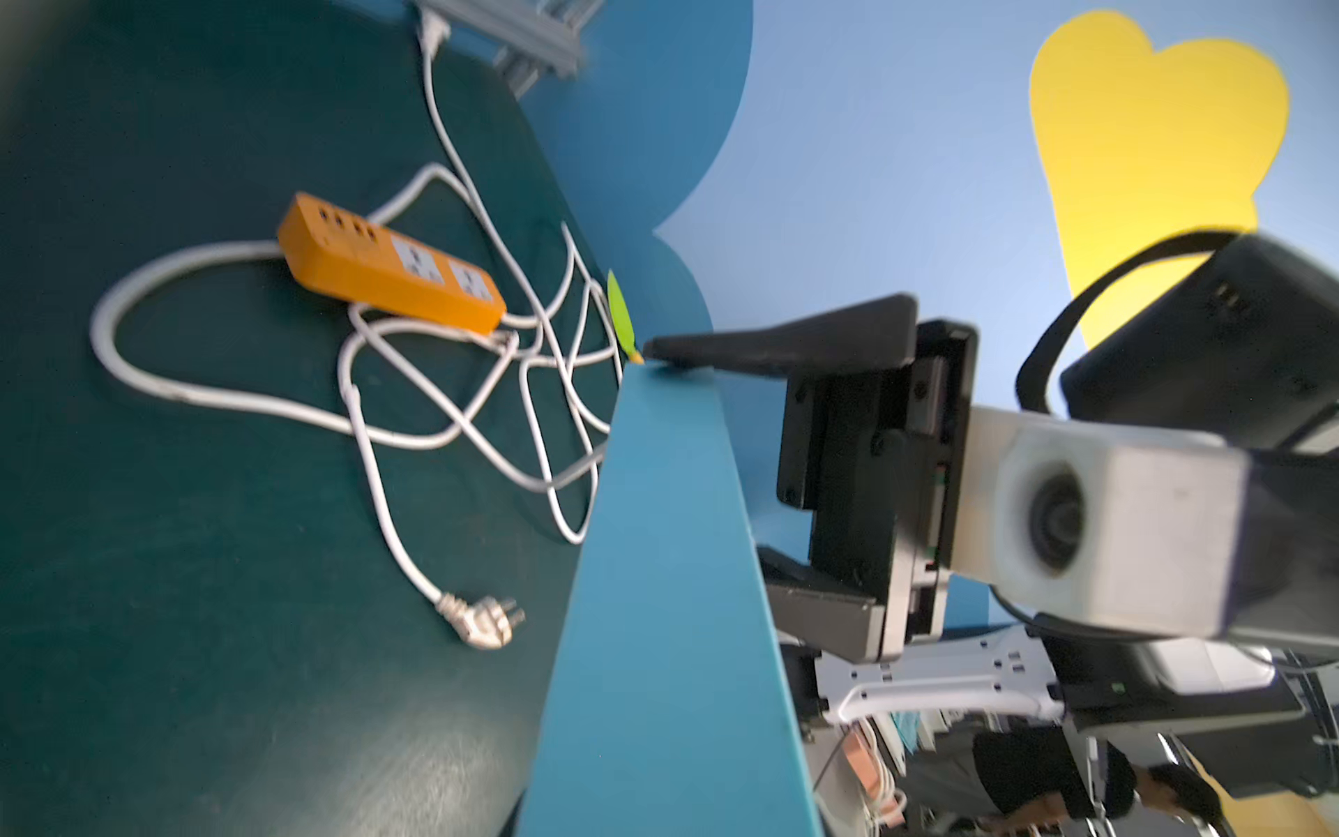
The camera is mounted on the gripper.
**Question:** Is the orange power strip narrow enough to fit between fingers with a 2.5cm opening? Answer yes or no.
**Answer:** no

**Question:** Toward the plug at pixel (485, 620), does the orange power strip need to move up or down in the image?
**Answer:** down

